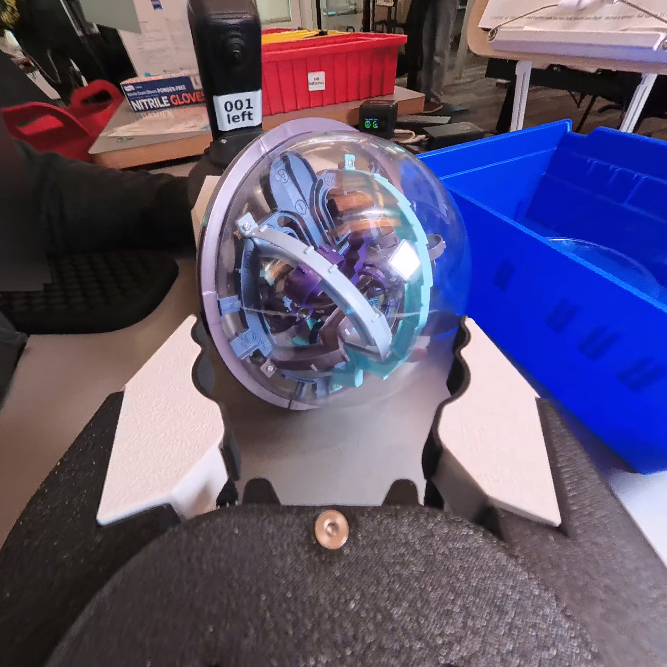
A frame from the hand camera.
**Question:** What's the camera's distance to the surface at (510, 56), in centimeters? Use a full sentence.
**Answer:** The surface at (510, 56) lies at roughly 35.3 cm from the camera.

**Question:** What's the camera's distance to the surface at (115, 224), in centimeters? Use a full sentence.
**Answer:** The surface at (115, 224) lies at roughly 32.2 cm from the camera.

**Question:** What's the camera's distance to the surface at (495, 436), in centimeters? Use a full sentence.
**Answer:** The surface at (495, 436) lies at roughly 7.0 cm from the camera.

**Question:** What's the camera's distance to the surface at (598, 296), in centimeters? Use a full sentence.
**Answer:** The surface at (598, 296) lies at roughly 14.8 cm from the camera.

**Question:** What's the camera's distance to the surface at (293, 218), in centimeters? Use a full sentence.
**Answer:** The surface at (293, 218) lies at roughly 11.8 cm from the camera.

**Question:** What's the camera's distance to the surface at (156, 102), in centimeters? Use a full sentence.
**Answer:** The surface at (156, 102) lies at roughly 77.6 cm from the camera.

